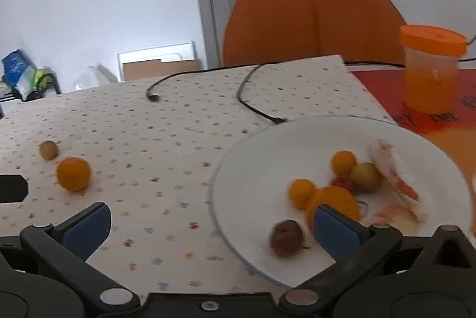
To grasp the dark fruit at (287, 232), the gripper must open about 2.4 centimetres.
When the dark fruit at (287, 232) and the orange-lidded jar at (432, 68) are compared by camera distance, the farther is the orange-lidded jar.
